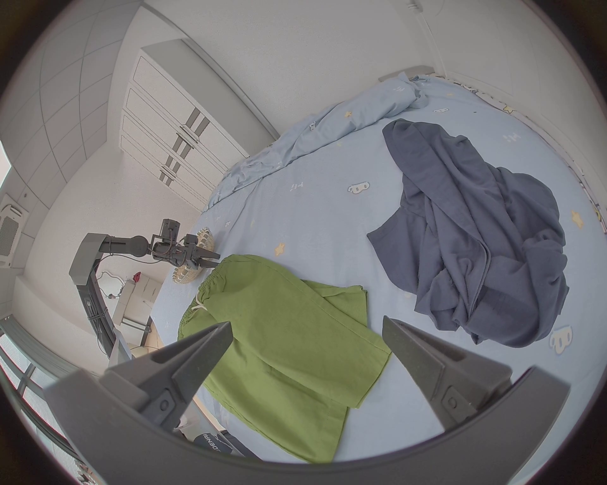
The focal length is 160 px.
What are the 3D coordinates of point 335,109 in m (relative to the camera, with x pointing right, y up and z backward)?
(0.149, 0.594, -0.596)

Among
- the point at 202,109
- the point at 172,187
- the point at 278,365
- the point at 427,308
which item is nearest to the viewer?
the point at 427,308

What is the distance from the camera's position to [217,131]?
114.5 centimetres

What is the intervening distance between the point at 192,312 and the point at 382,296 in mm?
502

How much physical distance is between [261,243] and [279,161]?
1.517 ft

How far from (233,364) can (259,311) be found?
13.2 cm

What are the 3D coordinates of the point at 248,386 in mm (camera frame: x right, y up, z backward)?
(-96, -253, -224)

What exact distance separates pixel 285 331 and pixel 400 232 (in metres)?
0.239

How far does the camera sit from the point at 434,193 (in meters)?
0.218

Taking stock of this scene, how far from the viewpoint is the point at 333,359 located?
0.617 ft

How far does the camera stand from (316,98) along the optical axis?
1.184 m

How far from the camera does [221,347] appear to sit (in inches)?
2.91

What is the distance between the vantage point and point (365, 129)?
494mm

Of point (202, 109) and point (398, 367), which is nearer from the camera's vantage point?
point (398, 367)

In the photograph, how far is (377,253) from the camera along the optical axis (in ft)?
0.797

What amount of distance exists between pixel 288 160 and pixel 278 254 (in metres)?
0.490

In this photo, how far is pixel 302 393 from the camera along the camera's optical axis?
17.8cm

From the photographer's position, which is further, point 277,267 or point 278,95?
point 278,95

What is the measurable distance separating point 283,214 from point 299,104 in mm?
1467

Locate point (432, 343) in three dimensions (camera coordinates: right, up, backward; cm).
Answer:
(5.8, -4.5, -5.3)

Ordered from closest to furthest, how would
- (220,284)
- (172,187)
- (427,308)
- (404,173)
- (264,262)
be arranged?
(427,308) < (404,173) < (264,262) < (220,284) < (172,187)

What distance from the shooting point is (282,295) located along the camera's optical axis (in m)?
0.284

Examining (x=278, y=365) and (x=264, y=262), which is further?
(x=264, y=262)
